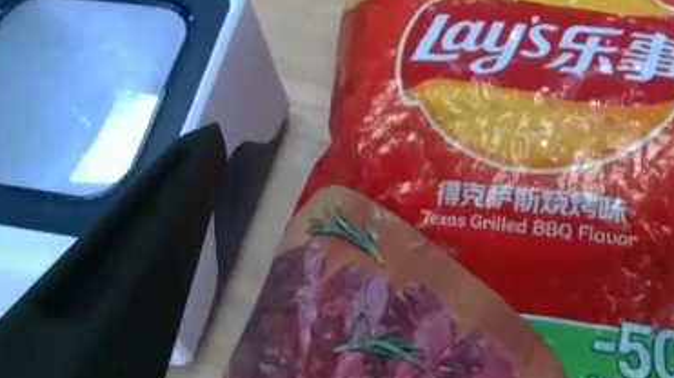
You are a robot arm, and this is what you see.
<question>how far away is pixel (426, 300) from the camera in this shot
Answer in cm. Just the number.</question>
<answer>14.6</answer>
<question>How far away from the viewer does pixel (260, 360) sit, in cm? Just the number.</question>
<answer>15.8</answer>
<question>Camera distance of pixel (2, 33), in cm? Just the number.</question>
<answer>21.0</answer>
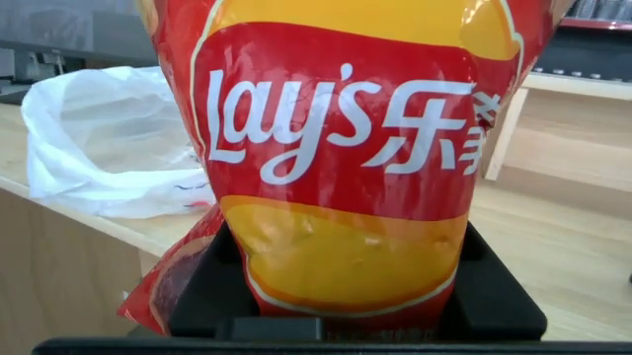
<question>how far away is pixel (87, 210) from the camera in this shot
Answer in cm. Just the number.</question>
<answer>30.7</answer>
<question>How far away from the viewer does pixel (142, 83) sit, in cm? Just the number.</question>
<answer>44.8</answer>
<question>Camera distance of pixel (507, 115), in cm? Just the number.</question>
<answer>51.7</answer>
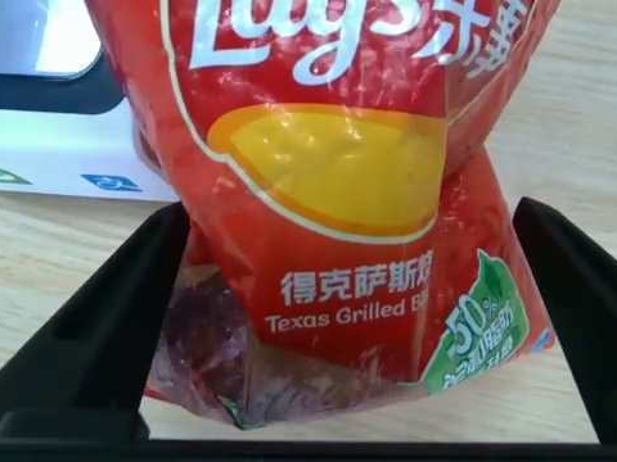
<question>how far away is pixel (161, 293) from the camera in this shot
Answer in cm. Just the number.</question>
<answer>9.9</answer>
<question>How far away from the viewer does pixel (134, 336) sit, in cm? Just the number.</question>
<answer>8.6</answer>
<question>Camera distance of pixel (522, 383), in cm? Just the number.</question>
<answer>17.3</answer>
